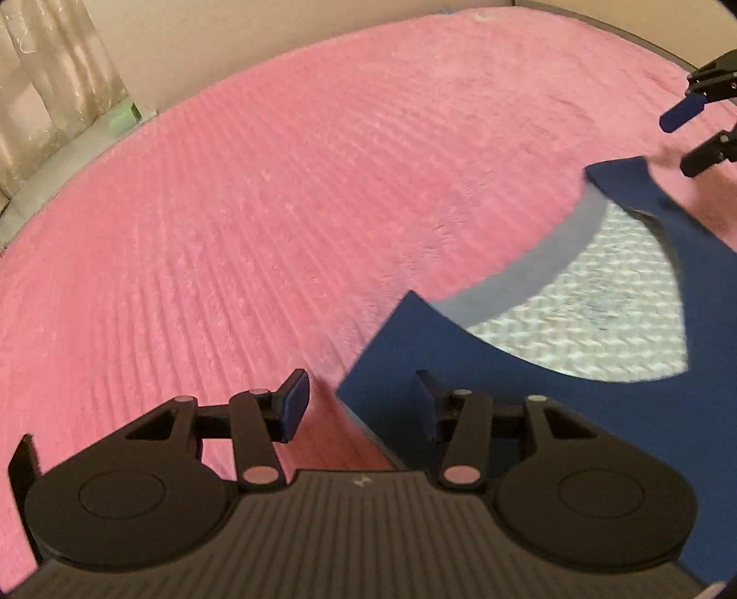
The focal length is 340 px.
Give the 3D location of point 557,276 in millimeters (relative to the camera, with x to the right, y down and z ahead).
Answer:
(121, -14, 191)

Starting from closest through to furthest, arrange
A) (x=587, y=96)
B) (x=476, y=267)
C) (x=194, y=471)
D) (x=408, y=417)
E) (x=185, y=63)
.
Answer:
(x=194, y=471), (x=408, y=417), (x=476, y=267), (x=587, y=96), (x=185, y=63)

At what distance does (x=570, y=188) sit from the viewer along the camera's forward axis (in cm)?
23.2

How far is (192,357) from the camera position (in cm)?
20.5

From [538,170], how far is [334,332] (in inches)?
8.41

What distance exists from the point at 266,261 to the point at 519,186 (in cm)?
20.3

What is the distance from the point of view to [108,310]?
248mm

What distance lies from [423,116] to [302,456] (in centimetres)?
32.8

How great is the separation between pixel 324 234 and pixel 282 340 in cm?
8.6

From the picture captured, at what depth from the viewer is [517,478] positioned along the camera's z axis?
0.198 ft

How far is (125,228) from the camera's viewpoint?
1.031ft

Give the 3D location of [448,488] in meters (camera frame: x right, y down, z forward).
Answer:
(0.017, 0.039, 0.061)

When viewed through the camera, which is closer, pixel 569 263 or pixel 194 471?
pixel 194 471

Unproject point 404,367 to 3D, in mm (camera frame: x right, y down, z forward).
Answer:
(19, 33, 164)

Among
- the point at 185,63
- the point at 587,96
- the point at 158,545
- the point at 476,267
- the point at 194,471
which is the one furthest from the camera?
the point at 185,63

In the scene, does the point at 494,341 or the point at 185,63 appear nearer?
the point at 494,341

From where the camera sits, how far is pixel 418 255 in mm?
219

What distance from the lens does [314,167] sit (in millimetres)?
294

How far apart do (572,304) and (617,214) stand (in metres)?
0.109

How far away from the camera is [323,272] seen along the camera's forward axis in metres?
0.224

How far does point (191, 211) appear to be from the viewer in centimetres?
29.6

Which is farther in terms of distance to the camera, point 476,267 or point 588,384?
point 476,267

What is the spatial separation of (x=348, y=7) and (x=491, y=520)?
37.73 inches
